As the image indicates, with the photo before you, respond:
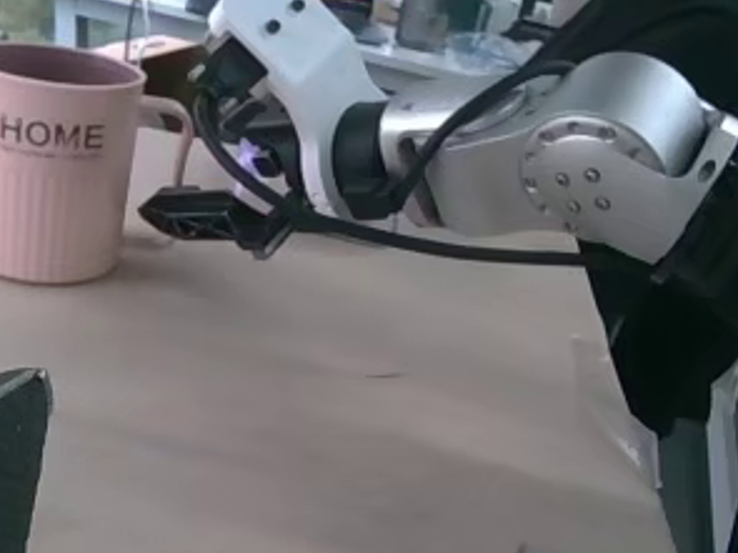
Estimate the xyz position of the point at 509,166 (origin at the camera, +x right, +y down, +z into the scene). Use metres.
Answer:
(0.050, -0.039, 0.366)

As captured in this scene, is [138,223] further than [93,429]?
Yes

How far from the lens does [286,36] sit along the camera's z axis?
414 millimetres

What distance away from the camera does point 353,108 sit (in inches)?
16.26

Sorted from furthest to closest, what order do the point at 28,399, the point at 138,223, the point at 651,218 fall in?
the point at 138,223
the point at 651,218
the point at 28,399

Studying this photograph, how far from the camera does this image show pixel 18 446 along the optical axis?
9.0 centimetres

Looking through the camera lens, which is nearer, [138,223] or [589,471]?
[589,471]

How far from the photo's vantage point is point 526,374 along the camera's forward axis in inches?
18.44

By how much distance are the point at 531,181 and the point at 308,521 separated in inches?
5.68

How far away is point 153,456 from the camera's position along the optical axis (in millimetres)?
347

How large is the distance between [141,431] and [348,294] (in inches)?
6.98

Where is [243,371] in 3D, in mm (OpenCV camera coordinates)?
(-53, 40, 412)

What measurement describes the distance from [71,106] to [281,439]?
0.168 m

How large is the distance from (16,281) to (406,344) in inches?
7.26

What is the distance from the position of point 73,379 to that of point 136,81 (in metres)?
0.143

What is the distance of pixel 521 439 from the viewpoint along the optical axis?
0.409 m

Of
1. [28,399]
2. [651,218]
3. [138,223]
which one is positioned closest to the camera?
[28,399]

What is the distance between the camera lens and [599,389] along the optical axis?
47.3 centimetres

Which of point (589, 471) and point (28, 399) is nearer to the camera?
point (28, 399)

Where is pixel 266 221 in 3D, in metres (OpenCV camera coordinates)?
(-0.047, -0.024, 0.448)

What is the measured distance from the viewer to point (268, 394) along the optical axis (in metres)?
0.399

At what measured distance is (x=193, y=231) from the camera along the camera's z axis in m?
0.473

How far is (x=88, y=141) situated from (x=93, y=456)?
0.501 ft
